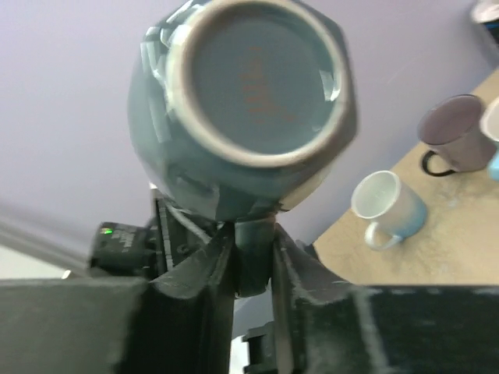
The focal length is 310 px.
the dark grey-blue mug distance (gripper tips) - 7.3 centimeters
